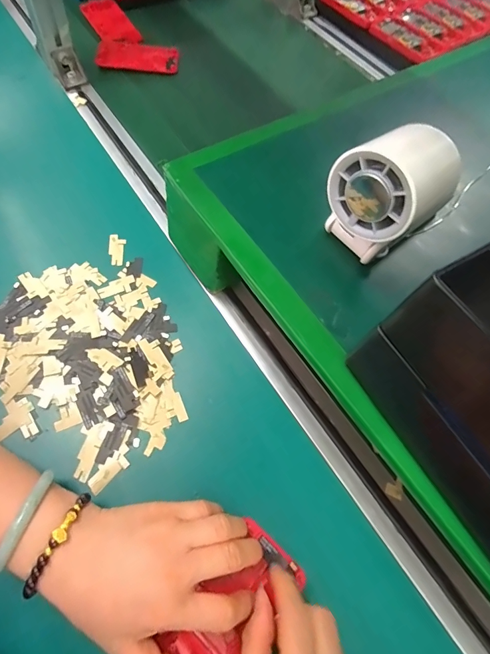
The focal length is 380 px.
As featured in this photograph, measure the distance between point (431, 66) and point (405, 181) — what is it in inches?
12.60

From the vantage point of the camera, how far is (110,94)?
1.819ft

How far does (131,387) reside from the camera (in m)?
0.338

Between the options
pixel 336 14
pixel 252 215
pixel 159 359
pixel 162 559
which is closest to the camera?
pixel 162 559

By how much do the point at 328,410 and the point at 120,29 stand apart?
0.635 m

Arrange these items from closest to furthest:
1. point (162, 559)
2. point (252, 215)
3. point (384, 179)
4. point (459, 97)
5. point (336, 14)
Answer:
1. point (384, 179)
2. point (162, 559)
3. point (252, 215)
4. point (459, 97)
5. point (336, 14)

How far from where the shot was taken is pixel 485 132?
14.97 inches

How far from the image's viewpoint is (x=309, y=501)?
0.767 m

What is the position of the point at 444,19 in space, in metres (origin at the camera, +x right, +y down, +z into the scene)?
(0.342, -0.534, 0.637)

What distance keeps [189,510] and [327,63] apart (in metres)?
0.859

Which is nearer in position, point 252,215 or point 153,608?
point 153,608

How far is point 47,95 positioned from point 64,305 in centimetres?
42.5

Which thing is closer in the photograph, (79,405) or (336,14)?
(79,405)

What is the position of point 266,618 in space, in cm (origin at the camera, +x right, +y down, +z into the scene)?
(1.2, 18.9, 27.1)

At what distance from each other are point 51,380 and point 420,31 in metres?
0.771

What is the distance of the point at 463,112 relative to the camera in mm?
391

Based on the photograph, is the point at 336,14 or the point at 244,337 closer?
the point at 244,337

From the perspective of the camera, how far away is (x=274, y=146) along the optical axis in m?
0.345

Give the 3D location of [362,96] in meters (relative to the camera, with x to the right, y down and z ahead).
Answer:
(0.120, -0.241, 0.384)

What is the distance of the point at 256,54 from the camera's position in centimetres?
65.9

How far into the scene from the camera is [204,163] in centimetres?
32.1

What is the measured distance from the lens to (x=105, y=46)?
523 millimetres

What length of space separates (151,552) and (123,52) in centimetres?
64.5
